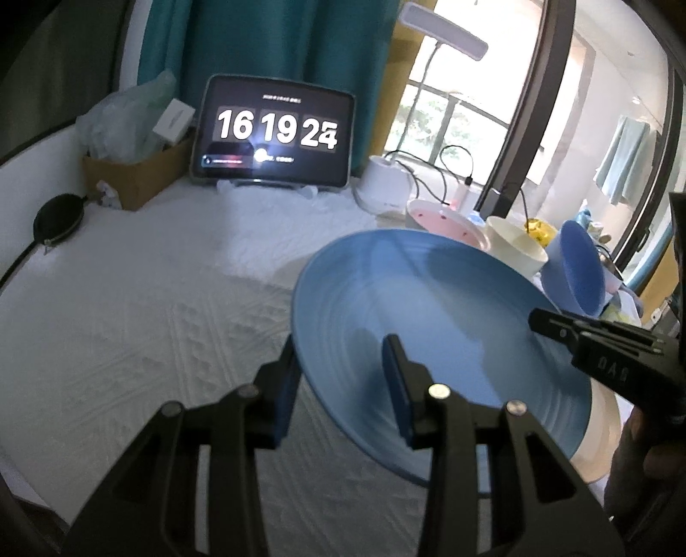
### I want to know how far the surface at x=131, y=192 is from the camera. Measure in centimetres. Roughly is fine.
approximately 24 cm

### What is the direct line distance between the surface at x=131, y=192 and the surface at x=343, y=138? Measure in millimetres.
approximately 327 mm

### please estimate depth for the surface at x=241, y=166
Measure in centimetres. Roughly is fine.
approximately 34 cm

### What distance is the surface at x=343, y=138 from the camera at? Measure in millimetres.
approximately 387 mm

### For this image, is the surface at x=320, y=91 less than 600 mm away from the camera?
yes

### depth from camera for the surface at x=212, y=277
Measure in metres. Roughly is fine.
approximately 0.22 m

